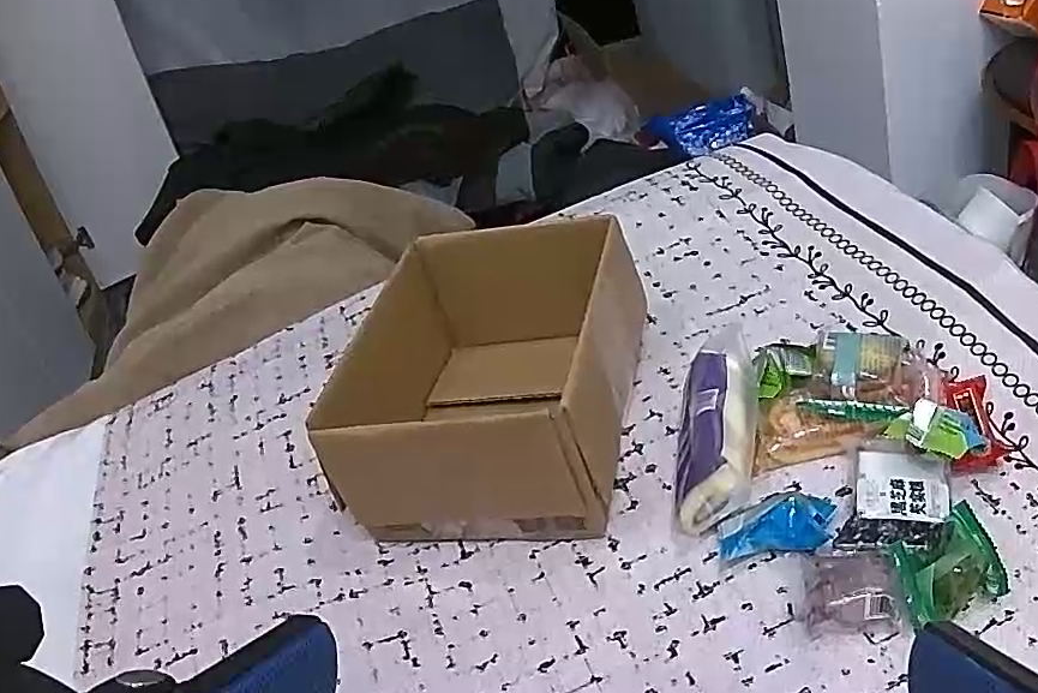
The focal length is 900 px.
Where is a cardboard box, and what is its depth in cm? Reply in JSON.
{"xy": [484, 324], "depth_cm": 63.8}
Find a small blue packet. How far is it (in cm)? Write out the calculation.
Position in the image: (790, 525)
Endpoints: (719, 532), (834, 516)
Apparent size = √((834 - 719)² + (532 - 516)²) = 116 px
Physical size ≈ 6.1 cm
Depth = focal length · physical size / apparent size = 900 · 6.1 / 116 = 47.3 cm
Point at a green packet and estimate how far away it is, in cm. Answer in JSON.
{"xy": [943, 579], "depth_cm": 38.8}
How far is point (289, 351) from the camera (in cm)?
71.3
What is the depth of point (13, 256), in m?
1.340
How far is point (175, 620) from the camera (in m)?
0.497
